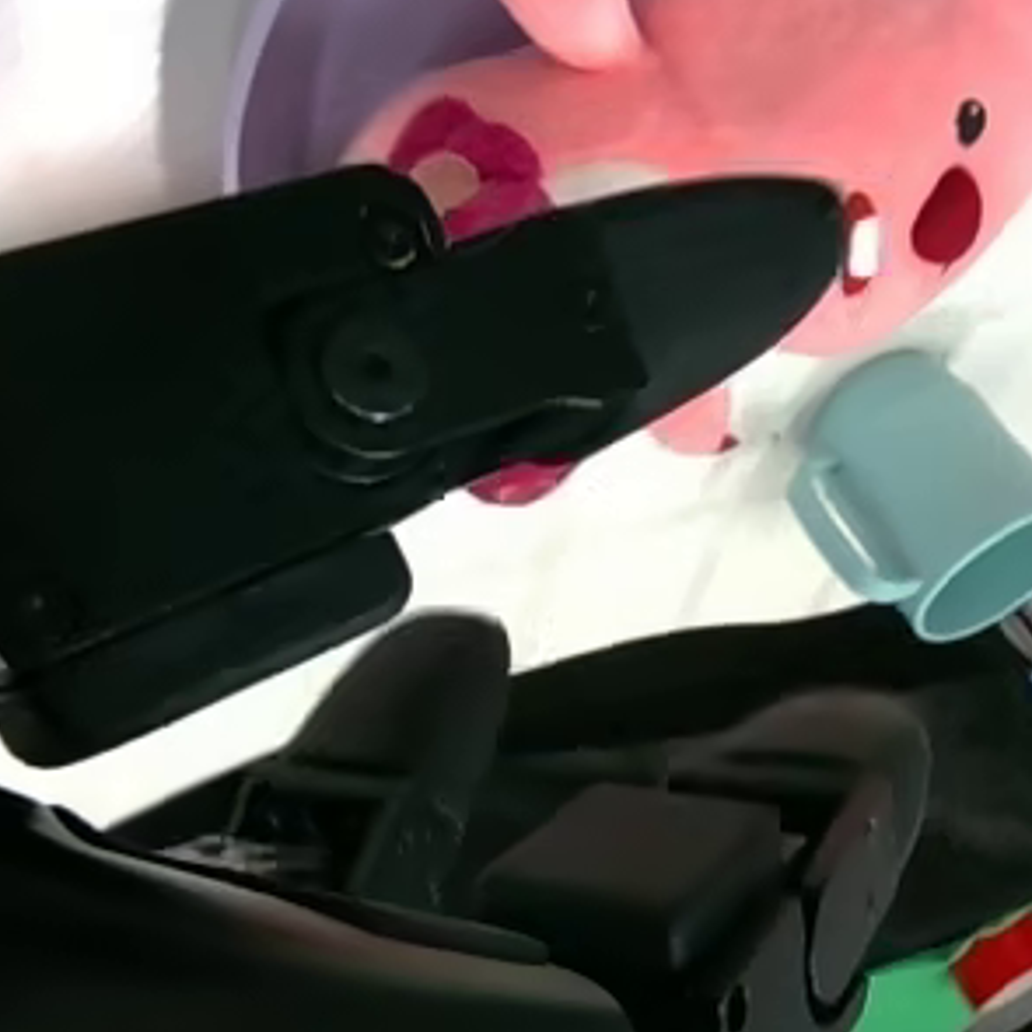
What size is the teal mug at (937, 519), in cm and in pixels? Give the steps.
Physical span ≈ 11.2 cm
Edge pixels: (827, 396), (1016, 607)
Span in the image = √((1016 - 827)² + (607 - 396)²) = 283 px
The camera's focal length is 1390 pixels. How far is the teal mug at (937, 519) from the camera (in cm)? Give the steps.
Depth = focal length · physical span / span in the image = 1390 · 11.2 / 283 = 55.0 cm
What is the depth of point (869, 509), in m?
0.527
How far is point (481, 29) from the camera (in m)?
0.329
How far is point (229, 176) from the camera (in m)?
0.316
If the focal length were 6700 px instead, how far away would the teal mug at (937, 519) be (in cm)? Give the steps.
Depth = focal length · physical span / span in the image = 6700 · 11.2 / 283 = 265.2 cm
